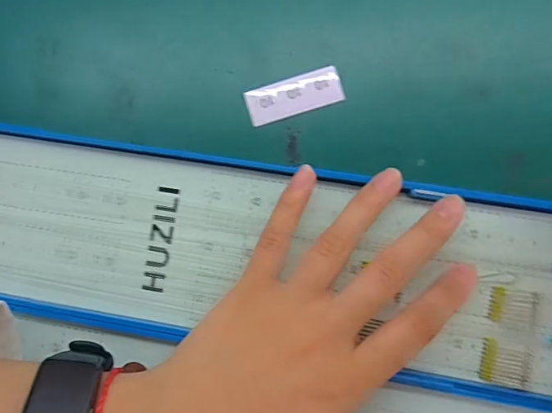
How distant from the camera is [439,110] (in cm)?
23.9

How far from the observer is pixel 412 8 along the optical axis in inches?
9.69

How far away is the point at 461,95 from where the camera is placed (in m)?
0.24

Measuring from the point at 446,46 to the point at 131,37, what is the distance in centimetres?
15.8

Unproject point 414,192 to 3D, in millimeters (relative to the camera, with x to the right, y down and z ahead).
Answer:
(63, -6, 223)

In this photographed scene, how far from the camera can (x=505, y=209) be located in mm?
228

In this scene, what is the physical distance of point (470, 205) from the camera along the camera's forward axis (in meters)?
0.23

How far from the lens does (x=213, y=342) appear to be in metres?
0.19

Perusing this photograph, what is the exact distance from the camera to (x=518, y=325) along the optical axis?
21.8 cm

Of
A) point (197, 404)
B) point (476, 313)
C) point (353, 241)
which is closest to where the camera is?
point (197, 404)

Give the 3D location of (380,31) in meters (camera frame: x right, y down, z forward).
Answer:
(0.051, -0.086, 0.245)

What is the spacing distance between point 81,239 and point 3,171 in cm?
5.5

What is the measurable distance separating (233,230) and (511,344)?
13.6 centimetres

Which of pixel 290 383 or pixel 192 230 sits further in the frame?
pixel 192 230

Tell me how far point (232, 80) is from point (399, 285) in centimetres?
12.9

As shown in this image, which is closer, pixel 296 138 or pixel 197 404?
pixel 197 404

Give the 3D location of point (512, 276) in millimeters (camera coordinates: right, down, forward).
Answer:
(106, 33, 222)

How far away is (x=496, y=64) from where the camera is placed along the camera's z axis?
241mm

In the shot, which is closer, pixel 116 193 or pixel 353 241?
pixel 353 241

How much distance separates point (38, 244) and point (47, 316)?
37 mm

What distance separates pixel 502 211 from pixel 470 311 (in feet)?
0.16

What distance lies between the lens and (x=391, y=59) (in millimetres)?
242

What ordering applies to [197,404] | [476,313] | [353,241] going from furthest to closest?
[476,313]
[353,241]
[197,404]
